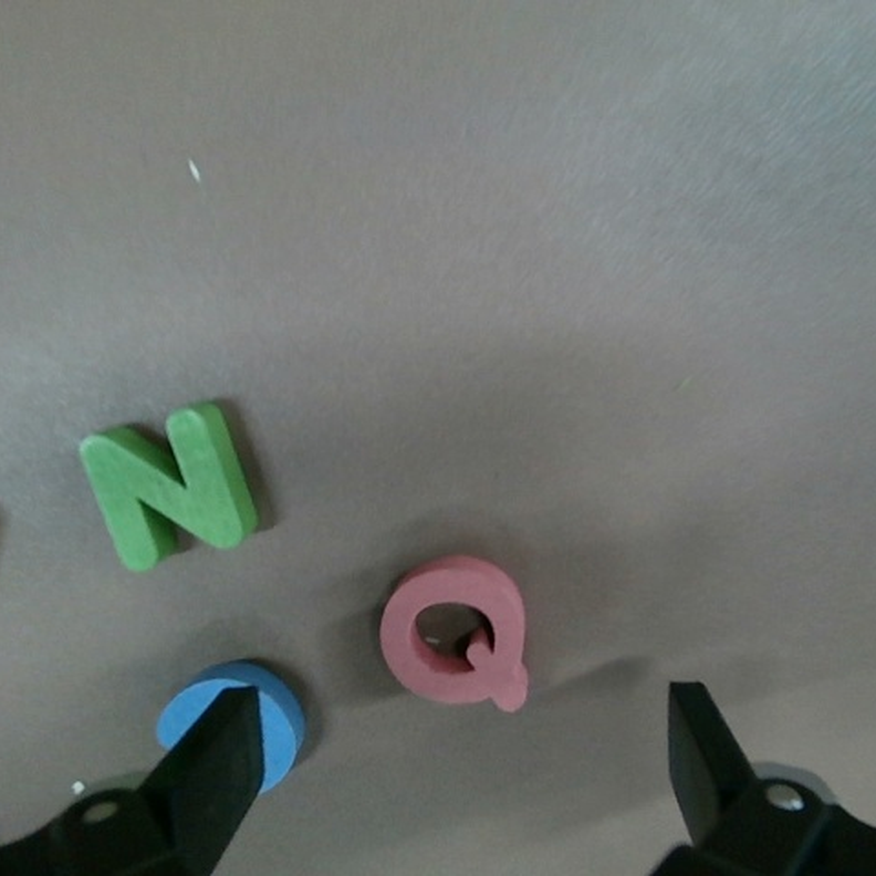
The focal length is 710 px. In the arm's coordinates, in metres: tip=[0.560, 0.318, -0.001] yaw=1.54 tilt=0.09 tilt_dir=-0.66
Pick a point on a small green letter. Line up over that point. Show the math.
Small green letter: at (148, 488)
Spot straight below the gripper: (465, 697)
Offset right in the picture ≈ -0.066 m
Offset up in the picture ≈ 0.052 m
Picture right, in the arm's axes = (cos(yaw), sin(yaw)) = (cos(1.54), sin(1.54)) = (0.031, 1.000)
Picture up, in the arm's axes = (-sin(yaw), cos(yaw)) = (-1.000, 0.031)
Move = offset right × picture right + offset up × picture up = -0.066 × (0.031, 1.000) + 0.052 × (-1.000, 0.031) = (-0.054, -0.064) m
New position = tip + move = (0.560, 0.318) + (-0.054, -0.064) = (0.506, 0.254) m
Length of the move = √((-0.054)² + (-0.064)²) = 0.084 m
Lined up to begin with (within 0.02 m)? 0.084 ≥ 0.02, so no
